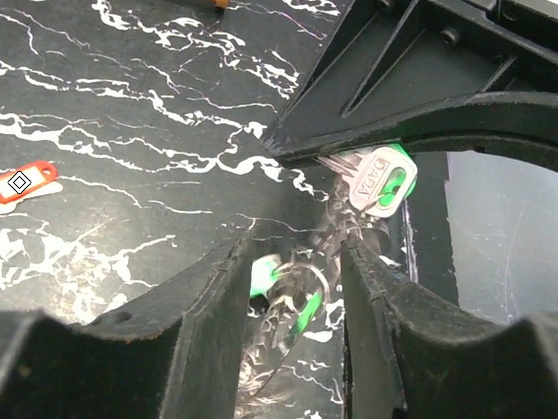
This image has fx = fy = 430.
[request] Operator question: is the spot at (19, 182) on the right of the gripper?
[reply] No
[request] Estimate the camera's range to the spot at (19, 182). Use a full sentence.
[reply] The z-distance from the camera to the spot at (19, 182) is 12.8 inches.
